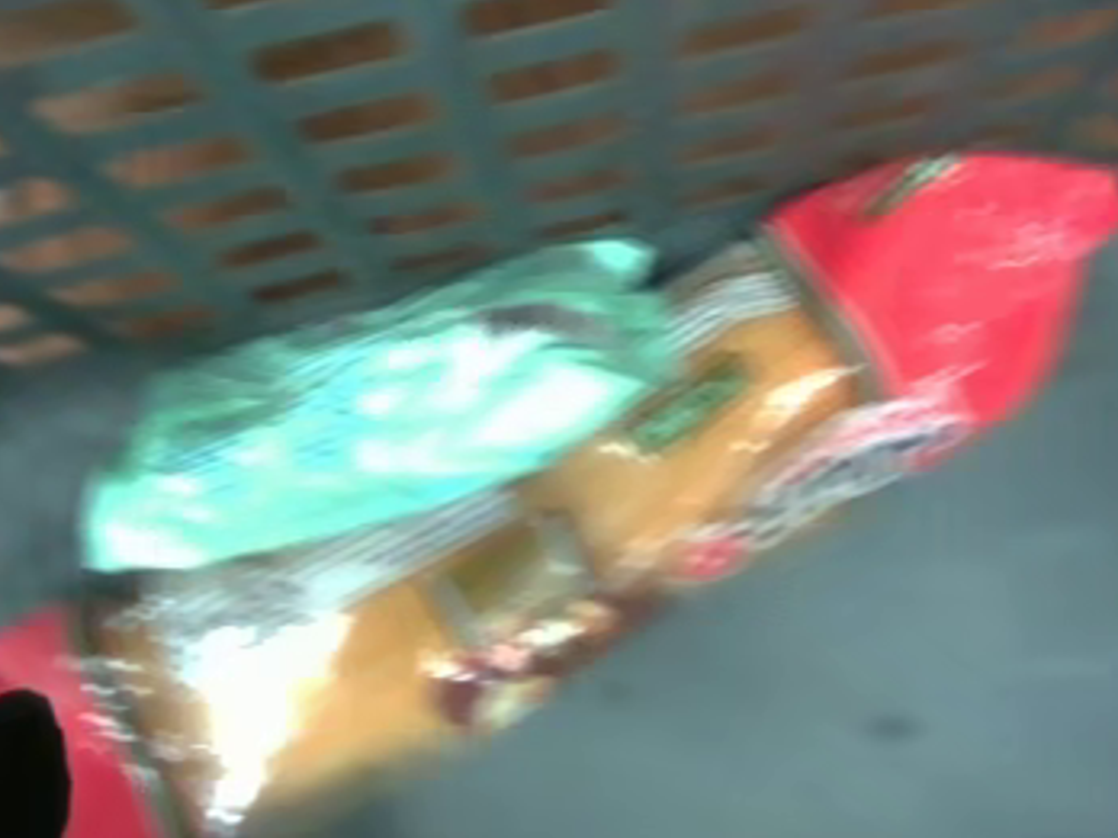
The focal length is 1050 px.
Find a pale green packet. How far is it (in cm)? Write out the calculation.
Location: (371, 415)
Opposite edges: (92, 503), (669, 322)
Size in the image = sqrt((669 - 92)^2 + (503 - 322)^2) = 605 px
Actual size ≈ 13.0 cm
Distance from the camera = focal length * actual size / size in the image = 1050 * 13.0 / 605 = 22.6 cm
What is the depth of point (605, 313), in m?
0.228
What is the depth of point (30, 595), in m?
0.278
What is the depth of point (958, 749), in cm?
26.1
